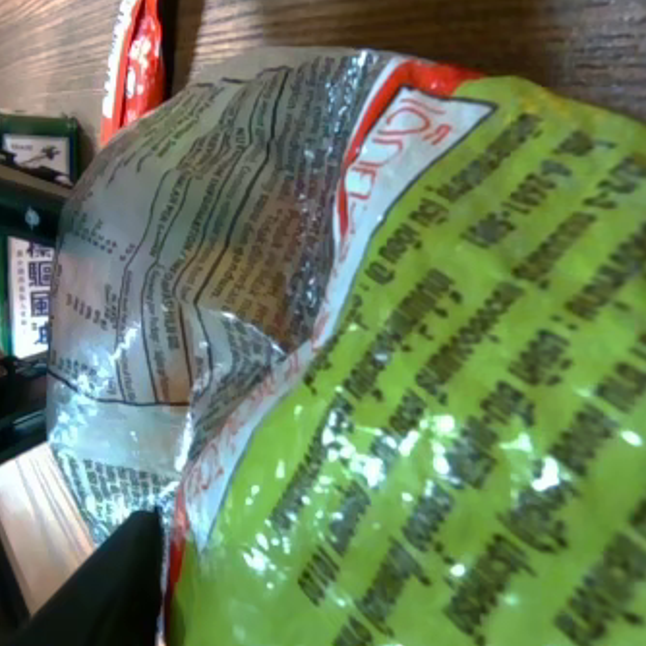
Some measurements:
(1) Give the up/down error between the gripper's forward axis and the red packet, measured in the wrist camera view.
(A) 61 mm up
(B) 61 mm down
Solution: (A)
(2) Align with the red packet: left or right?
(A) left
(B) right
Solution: (A)
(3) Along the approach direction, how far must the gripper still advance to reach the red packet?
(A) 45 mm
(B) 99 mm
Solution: (B)
